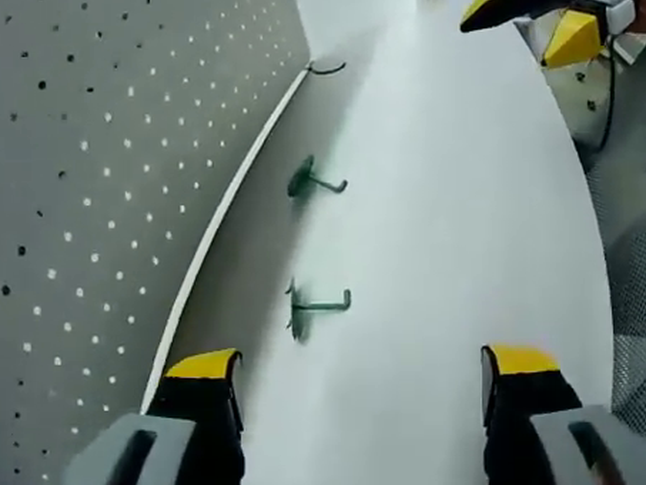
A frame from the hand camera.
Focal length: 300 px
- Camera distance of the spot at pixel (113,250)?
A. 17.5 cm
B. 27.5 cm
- A
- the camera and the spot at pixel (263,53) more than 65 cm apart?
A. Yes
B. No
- B
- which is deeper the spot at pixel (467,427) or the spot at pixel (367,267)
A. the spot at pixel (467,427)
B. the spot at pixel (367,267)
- B
